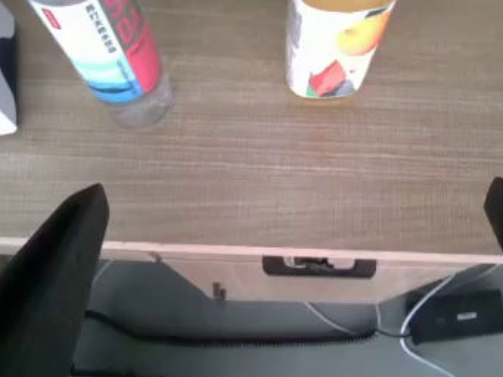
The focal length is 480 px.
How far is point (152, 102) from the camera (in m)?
0.362
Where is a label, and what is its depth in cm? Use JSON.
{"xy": [99, 27], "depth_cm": 26.4}
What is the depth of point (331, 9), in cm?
26.7
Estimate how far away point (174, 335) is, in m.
1.024
